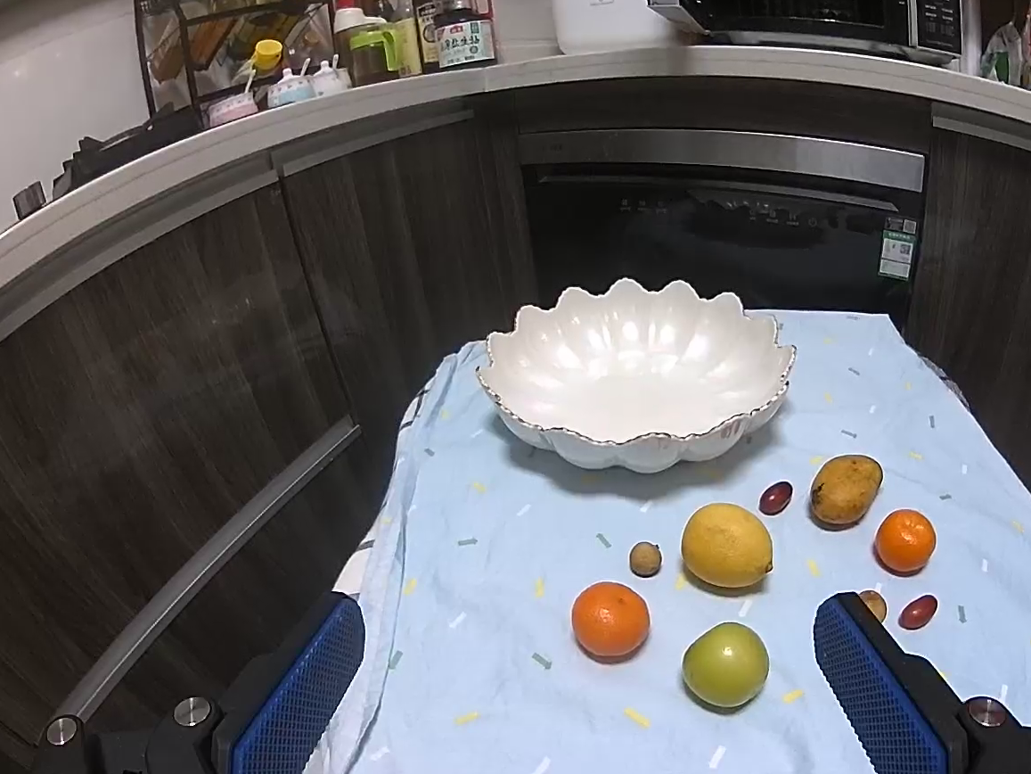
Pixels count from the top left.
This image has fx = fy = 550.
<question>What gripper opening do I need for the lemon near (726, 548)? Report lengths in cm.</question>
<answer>5.8</answer>
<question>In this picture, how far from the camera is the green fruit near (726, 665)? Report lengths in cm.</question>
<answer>26.2</answer>
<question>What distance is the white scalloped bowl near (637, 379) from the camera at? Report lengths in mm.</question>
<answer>553</answer>
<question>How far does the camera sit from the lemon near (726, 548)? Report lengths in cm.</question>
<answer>32.6</answer>
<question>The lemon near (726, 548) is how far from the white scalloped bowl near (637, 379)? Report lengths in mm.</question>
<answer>263</answer>
